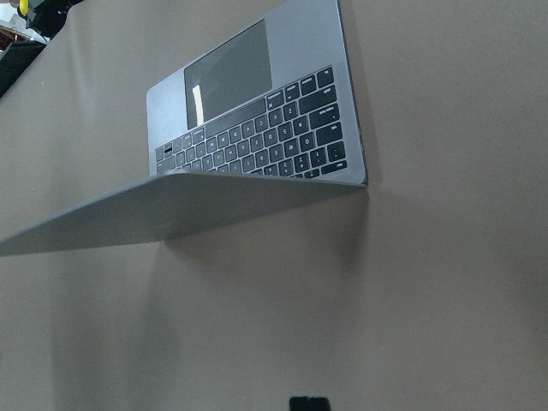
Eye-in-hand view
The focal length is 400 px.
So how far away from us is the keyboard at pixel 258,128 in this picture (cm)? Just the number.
42.0
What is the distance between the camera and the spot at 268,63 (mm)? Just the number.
420
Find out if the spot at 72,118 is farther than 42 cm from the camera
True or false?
True
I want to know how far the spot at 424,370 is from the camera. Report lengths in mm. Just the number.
305
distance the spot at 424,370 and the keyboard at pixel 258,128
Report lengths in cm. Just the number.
27.3
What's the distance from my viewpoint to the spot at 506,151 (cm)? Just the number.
28.4
